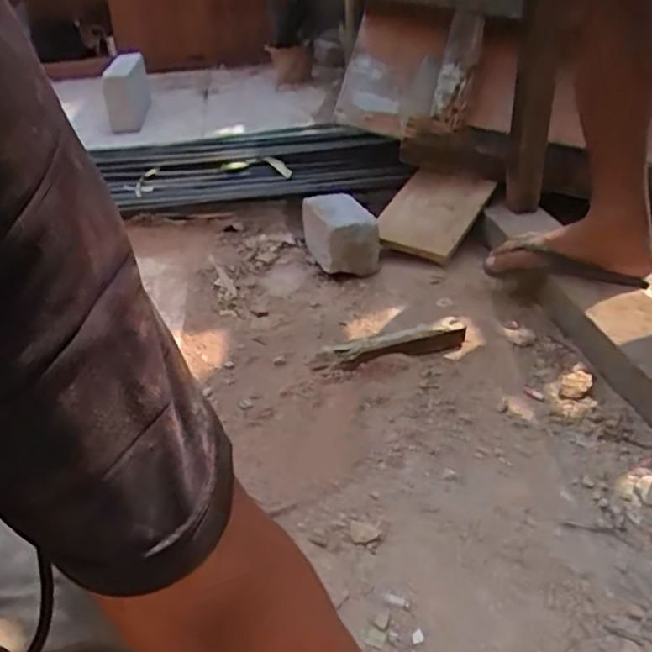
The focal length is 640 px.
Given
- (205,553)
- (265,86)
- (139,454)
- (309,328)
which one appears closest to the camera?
(139,454)

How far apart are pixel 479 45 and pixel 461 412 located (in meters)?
0.510

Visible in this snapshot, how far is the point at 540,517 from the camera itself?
0.673 m

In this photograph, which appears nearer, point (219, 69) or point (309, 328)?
point (309, 328)

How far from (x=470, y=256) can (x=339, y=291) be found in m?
0.253

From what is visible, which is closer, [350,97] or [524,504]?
[524,504]

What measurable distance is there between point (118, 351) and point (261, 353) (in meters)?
0.782

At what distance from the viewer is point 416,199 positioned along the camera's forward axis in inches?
47.06

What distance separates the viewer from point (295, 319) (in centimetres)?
103.5

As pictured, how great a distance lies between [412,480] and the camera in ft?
2.401

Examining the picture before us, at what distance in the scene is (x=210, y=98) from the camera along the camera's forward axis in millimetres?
2305

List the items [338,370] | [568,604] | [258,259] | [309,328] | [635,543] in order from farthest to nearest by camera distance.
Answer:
[258,259] → [309,328] → [338,370] → [635,543] → [568,604]

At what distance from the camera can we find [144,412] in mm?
213

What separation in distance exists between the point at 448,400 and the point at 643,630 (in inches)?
13.78

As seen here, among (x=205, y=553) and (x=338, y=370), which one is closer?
(x=205, y=553)

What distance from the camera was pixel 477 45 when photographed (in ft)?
2.972

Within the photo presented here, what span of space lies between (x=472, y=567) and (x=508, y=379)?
33.3cm

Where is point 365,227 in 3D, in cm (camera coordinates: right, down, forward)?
(6.6, -16.8, 109.4)

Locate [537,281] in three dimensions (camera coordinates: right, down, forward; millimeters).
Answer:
(336, -72, 1025)

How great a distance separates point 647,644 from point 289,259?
2.712 feet

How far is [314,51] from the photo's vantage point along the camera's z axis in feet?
6.700

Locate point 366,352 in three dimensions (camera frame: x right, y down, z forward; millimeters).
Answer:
(57, 37, 902)

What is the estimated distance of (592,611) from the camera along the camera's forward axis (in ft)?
1.880
